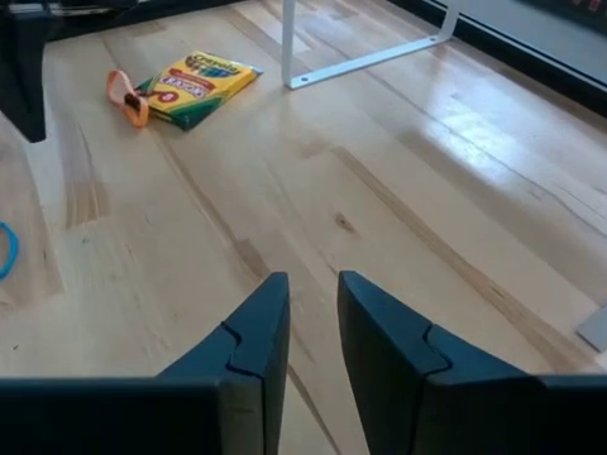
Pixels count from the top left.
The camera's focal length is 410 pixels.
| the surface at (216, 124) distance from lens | 33.8 cm. |
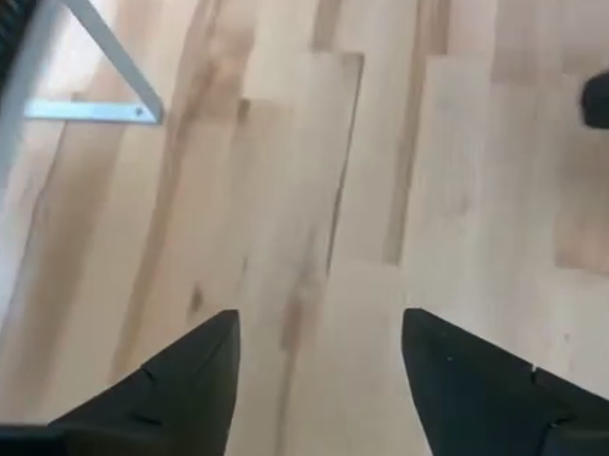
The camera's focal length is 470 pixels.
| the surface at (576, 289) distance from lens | 27.1 cm. |
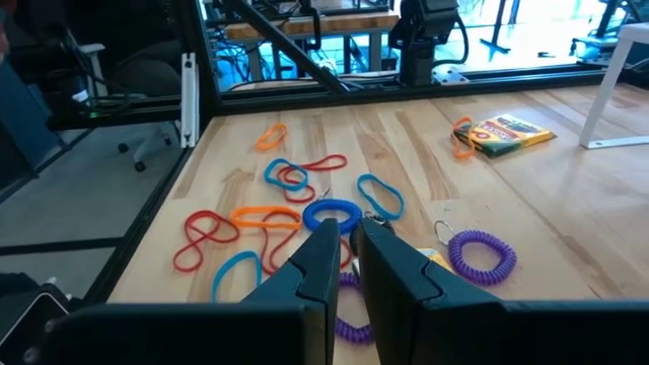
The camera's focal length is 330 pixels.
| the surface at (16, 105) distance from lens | 216.0 cm. |
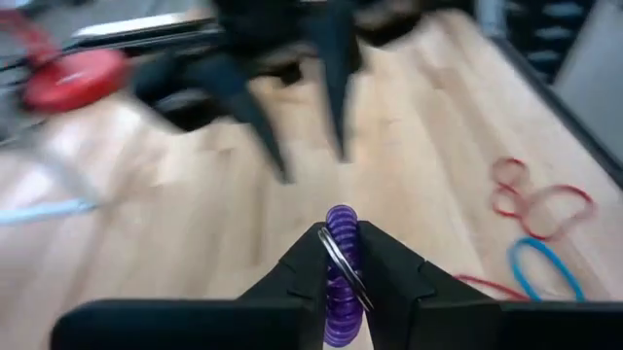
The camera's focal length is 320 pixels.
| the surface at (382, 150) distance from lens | 34.2 cm. |
